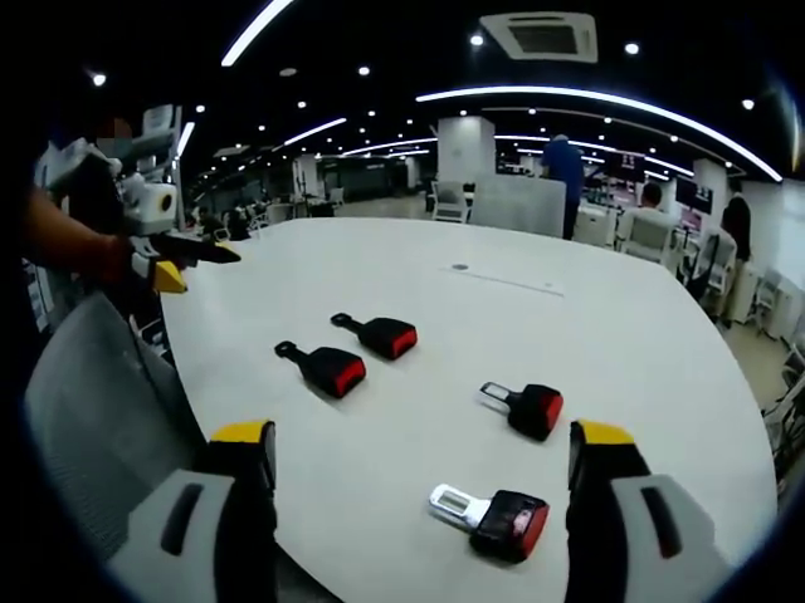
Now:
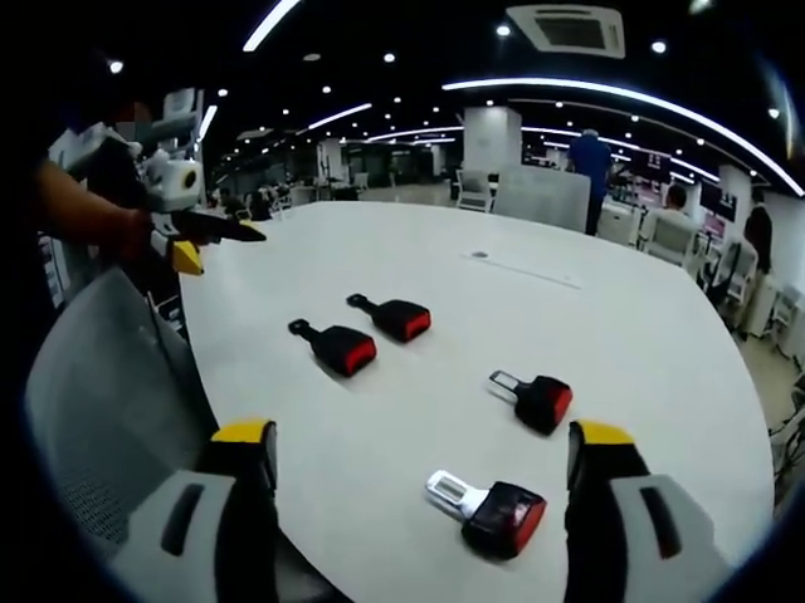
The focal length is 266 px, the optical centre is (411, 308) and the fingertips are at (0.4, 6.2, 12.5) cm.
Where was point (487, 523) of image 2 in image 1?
[493, 531]
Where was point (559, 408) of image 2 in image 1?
[551, 415]
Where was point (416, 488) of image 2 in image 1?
[418, 502]
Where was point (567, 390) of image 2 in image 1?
[558, 396]
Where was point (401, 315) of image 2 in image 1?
[387, 333]
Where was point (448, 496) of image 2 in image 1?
[452, 509]
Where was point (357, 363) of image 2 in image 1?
[348, 384]
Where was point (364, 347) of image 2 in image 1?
[353, 367]
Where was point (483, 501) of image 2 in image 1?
[487, 511]
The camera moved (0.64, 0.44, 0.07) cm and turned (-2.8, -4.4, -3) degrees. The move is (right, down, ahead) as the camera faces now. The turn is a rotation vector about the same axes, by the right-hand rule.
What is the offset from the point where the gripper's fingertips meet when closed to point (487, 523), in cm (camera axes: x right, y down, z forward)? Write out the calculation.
Same point in image 1: (493, 531)
Lens distortion: noticeable, but triangulation still works here
Without the rotation = (493, 531) rotated by (2.8, 4.4, 3) degrees = (501, 519)
Disparity in x = 501 - 487 = 14 px
Pixels from centre = 501 - 411 = 90 px
Depth = (focal length * move right - pixels from centre * move ahead) / disparity = (266 * 0.64 - 90 * 0.07) / 14 = (170.24 - 6.3) / 14 = 163.94 / 14 = 11.7 cm
Right of the camera: about 4.6 cm
Down from the camera: about 13.1 cm
From the fingertips = (right, down, depth) - fingertips = (4.6, 13.1, 11.7) - (0.4, 6.2, 12.5) = (4.2, 6.9, -0.8) cm
If I closed now, would that point be between the fingertips? no
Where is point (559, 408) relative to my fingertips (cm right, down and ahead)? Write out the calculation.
Same point in image 1: (551, 415)
Lens distortion: too large to triangulate
Depth by eye: about 19.6 cm
Right of the camera: about 13.0 cm
Down from the camera: about 8.9 cm
From the fingertips = (right, down, depth) - fingertips = (13.0, 8.9, 19.6) - (0.4, 6.2, 12.5) = (12.6, 2.7, 7.1) cm
If I closed now, would that point be between the fingertips? no
